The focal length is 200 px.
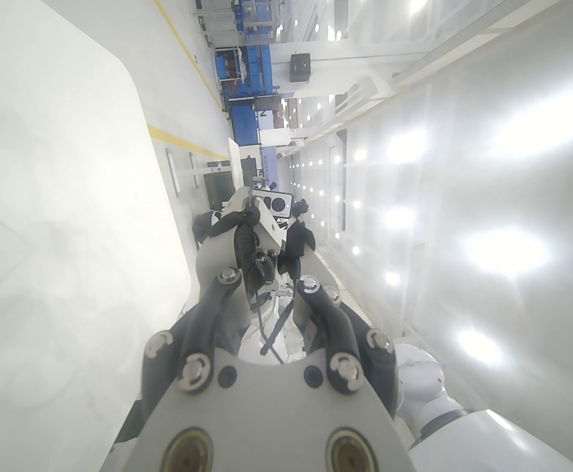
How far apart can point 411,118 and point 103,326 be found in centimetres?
669.6

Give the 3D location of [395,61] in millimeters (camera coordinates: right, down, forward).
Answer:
(3151, -4548, 5260)

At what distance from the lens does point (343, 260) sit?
23.152ft

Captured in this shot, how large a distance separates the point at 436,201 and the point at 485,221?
946mm

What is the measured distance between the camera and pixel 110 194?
351mm

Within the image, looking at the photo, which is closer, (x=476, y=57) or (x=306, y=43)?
(x=476, y=57)

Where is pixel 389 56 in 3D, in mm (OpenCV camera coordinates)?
(2983, -4637, 5215)

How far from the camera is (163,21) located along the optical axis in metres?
2.28

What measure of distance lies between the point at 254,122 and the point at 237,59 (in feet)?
4.74

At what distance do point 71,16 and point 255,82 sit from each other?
517.2 centimetres

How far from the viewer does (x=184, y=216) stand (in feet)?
7.32

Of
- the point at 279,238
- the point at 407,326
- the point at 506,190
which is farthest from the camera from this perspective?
the point at 407,326

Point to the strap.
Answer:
(271,339)

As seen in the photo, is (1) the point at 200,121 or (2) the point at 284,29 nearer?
(1) the point at 200,121

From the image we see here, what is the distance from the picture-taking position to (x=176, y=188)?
2081mm

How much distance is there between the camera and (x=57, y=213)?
0.26 meters

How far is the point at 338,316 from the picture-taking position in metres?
0.08

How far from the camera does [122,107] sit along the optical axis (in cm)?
40.8
